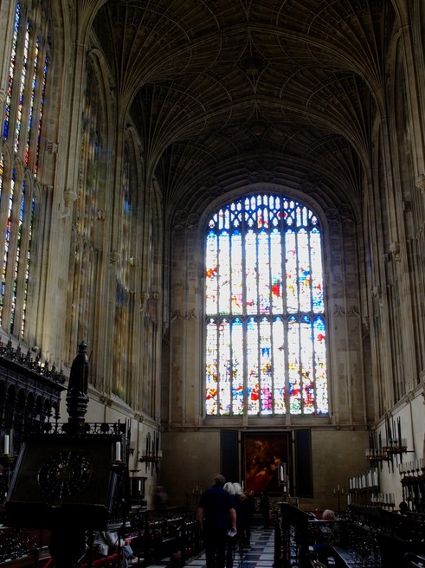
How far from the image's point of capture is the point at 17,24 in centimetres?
1838

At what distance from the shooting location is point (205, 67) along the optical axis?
29602 millimetres

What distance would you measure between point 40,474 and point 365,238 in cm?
3058

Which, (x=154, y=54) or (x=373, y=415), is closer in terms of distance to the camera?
(x=154, y=54)

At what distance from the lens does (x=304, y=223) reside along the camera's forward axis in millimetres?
37487

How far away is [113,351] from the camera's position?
27.5 metres

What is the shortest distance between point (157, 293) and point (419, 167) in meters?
17.6

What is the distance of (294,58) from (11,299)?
56.6ft

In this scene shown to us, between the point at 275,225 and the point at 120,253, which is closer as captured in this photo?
the point at 120,253

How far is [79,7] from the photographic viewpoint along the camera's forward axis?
22015mm

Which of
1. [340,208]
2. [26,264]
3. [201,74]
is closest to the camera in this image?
[26,264]

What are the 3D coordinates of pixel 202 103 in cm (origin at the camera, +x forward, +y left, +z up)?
(3161, 47, 823)

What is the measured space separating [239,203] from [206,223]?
84.0 inches

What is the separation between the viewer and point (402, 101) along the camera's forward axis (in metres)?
25.1

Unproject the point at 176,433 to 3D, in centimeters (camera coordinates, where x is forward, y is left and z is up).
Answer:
(3541, 180, -736)

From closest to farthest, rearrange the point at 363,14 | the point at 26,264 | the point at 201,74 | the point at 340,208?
the point at 26,264, the point at 363,14, the point at 201,74, the point at 340,208

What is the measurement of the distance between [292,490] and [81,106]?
21.2m

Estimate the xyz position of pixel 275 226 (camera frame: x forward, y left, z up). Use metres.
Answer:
(37.64, -3.39, 3.10)

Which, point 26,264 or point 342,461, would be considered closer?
point 26,264

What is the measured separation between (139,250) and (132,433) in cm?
813

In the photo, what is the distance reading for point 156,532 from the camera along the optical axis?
16.0 meters

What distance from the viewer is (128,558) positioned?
508 inches

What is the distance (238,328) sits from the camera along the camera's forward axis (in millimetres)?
36301
